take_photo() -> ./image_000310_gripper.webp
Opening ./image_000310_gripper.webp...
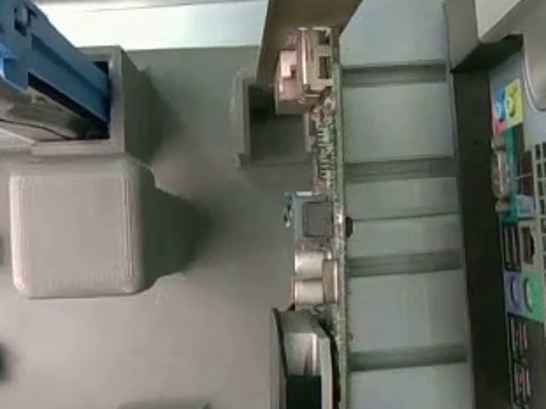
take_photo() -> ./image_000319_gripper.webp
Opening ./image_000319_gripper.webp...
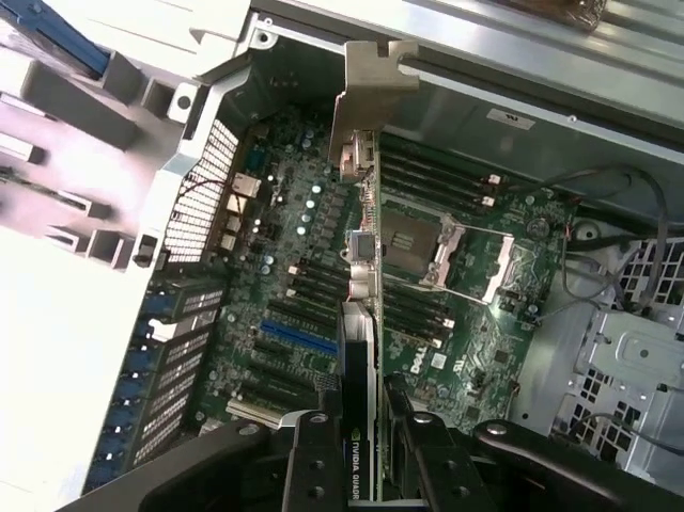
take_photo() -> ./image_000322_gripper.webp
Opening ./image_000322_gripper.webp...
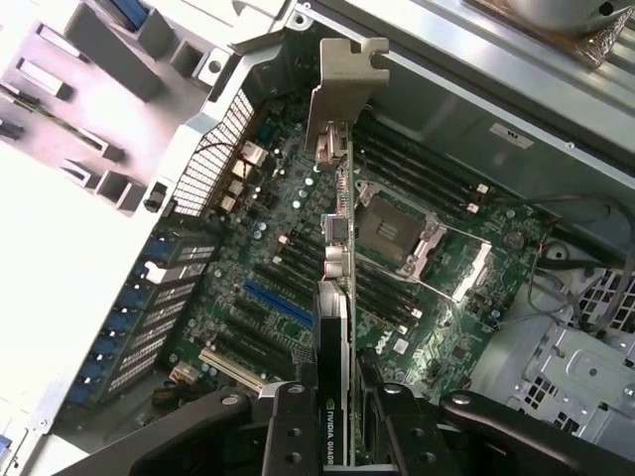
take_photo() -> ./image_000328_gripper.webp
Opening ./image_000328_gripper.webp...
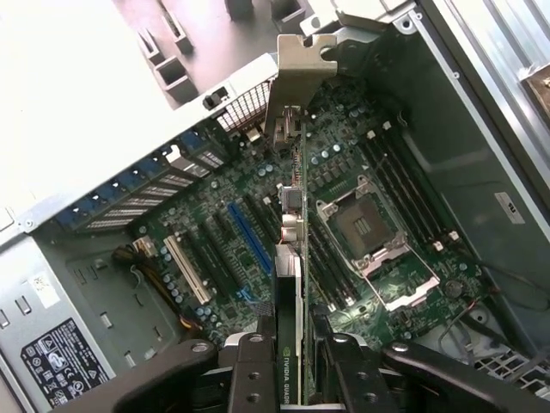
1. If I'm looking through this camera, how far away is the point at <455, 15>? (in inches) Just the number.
15.9
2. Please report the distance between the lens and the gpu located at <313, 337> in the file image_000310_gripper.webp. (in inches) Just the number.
5.7
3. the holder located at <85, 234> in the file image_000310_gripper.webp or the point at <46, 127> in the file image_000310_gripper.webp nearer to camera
holder located at <85, 234> in the file image_000310_gripper.webp
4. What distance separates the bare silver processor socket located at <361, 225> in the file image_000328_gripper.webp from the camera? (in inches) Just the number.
15.2
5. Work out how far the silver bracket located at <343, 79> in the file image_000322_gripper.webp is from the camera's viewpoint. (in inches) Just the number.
4.9
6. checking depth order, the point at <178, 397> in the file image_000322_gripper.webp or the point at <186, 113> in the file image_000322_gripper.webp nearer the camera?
point at <178, 397> in the file image_000322_gripper.webp
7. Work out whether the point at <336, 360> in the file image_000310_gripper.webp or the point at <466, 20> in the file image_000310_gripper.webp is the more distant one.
point at <466, 20> in the file image_000310_gripper.webp
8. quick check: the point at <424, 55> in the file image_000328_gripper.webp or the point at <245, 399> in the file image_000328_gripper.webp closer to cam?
point at <245, 399> in the file image_000328_gripper.webp
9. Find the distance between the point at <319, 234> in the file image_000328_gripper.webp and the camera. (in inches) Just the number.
15.2
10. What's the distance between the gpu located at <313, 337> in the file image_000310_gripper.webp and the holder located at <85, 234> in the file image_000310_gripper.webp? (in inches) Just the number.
2.1
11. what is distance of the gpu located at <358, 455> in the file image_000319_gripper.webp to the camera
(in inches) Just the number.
5.4
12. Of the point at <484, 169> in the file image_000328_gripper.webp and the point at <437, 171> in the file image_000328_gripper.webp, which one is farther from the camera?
point at <437, 171> in the file image_000328_gripper.webp
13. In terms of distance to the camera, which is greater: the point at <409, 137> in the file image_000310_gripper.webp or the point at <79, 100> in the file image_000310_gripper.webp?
point at <409, 137> in the file image_000310_gripper.webp
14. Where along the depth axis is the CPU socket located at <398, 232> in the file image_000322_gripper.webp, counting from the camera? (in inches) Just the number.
15.4
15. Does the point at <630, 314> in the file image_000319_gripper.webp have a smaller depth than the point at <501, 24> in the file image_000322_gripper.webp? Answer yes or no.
yes
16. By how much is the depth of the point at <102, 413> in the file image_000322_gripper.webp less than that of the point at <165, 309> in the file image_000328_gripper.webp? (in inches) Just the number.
3.1
